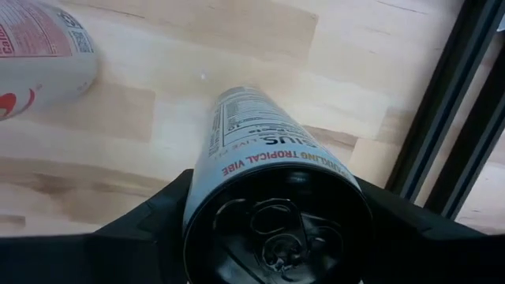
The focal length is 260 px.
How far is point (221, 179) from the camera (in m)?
0.06
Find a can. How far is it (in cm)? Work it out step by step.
Location: (278, 224)
Endpoints: (191, 185), (357, 185)
Size in pixels = 357 - 191 = 166 px
Physical size ~ 4.6 cm
Depth = focal length * physical size / size in pixels = 260 * 4.6 / 166 = 7.2 cm
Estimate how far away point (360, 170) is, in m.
0.24
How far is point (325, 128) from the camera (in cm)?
22.8
